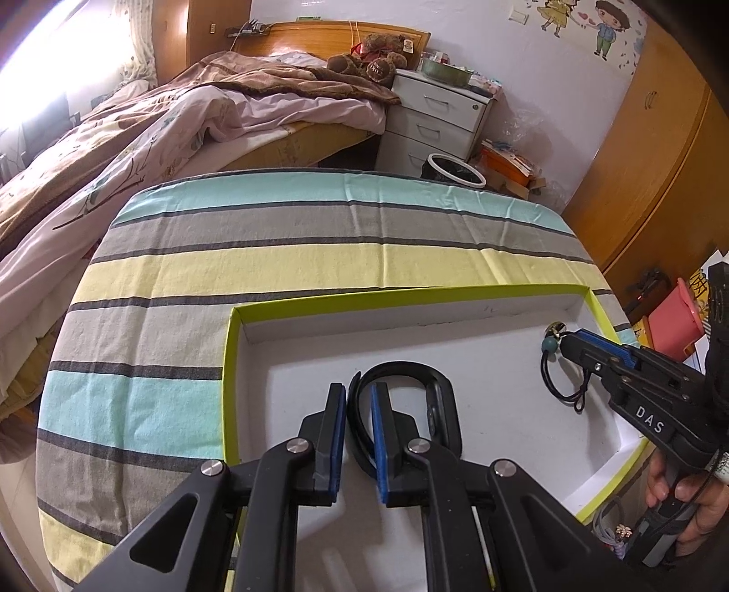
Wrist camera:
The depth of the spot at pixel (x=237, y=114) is 511 mm.
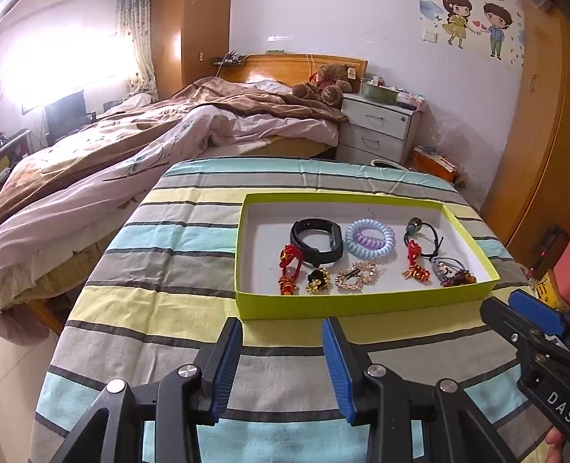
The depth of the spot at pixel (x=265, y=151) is 977 mm.
